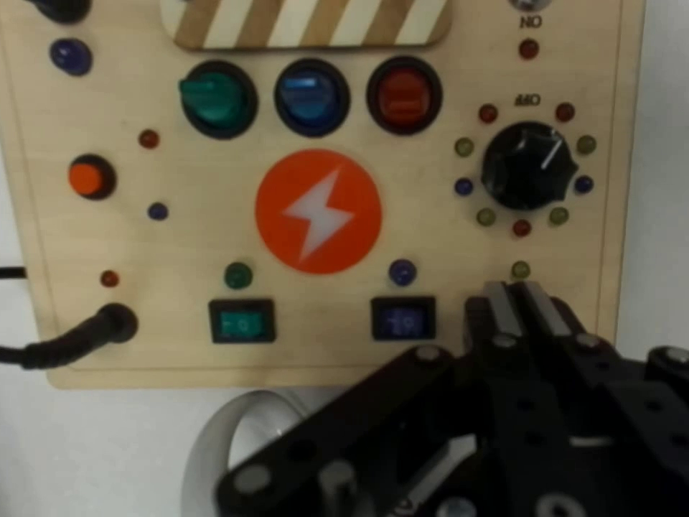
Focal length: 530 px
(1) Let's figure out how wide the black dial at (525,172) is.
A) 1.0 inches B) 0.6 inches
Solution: A
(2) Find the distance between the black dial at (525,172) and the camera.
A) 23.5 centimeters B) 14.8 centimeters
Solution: B
